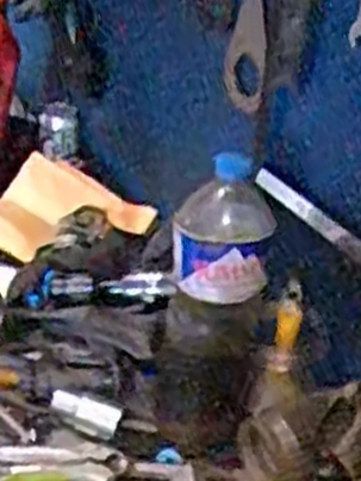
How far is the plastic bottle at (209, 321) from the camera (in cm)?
83.0
